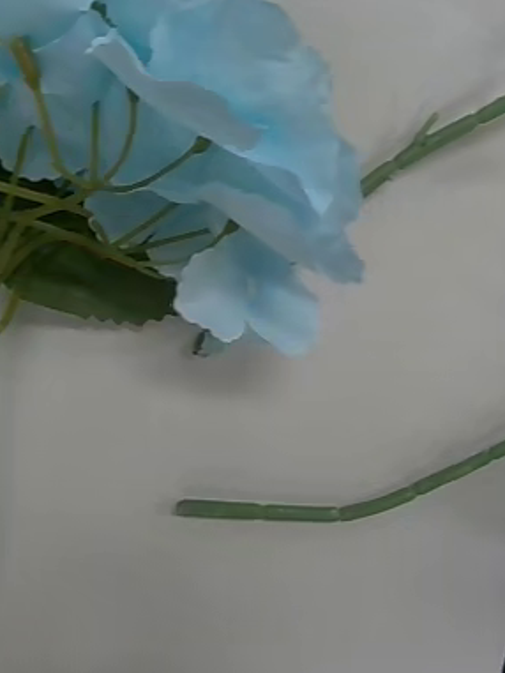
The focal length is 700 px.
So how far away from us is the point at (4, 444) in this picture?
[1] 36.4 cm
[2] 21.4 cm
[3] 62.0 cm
2
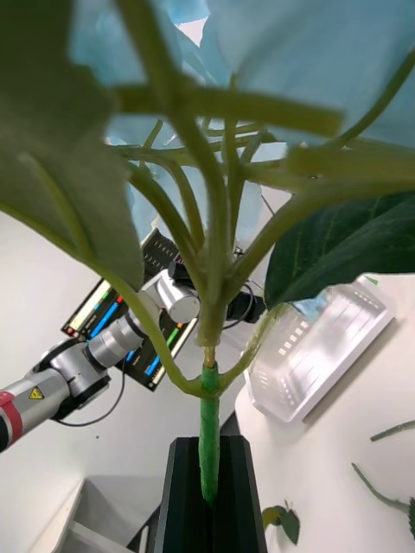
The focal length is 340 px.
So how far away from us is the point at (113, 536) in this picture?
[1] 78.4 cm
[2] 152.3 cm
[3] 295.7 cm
3
